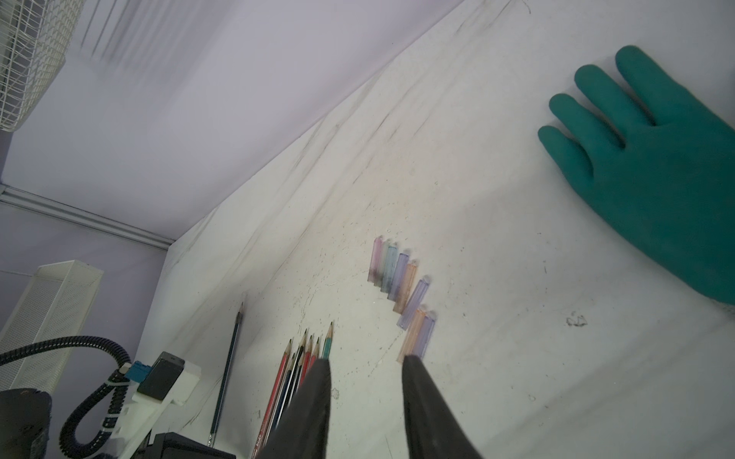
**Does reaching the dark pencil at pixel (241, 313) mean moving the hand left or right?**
left

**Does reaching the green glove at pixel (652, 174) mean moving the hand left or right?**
right

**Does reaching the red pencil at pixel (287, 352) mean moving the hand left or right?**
left

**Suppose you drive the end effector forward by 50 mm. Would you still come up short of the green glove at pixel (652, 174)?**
yes

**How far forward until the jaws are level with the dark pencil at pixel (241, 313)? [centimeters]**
approx. 25.5 cm

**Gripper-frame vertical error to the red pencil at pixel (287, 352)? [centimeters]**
down 19.7 cm

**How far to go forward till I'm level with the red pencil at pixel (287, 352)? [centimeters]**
approx. 16.2 cm

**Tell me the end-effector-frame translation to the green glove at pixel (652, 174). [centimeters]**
right 18.5 cm, then up 4.1 cm, then forward 10.0 cm

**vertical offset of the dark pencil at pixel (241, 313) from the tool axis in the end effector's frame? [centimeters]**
down 22.5 cm

